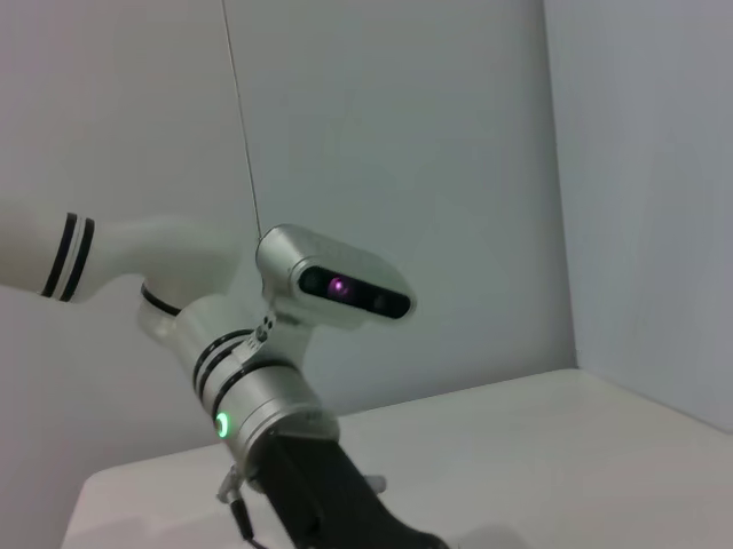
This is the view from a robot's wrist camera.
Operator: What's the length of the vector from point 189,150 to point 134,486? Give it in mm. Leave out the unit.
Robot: 360
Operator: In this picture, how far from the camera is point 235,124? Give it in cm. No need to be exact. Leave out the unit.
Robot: 76
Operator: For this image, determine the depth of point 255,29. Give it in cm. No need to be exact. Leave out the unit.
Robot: 75
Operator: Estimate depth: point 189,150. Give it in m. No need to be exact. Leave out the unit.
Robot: 0.76
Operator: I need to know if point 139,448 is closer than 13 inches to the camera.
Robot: no
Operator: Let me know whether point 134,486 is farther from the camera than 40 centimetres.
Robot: yes
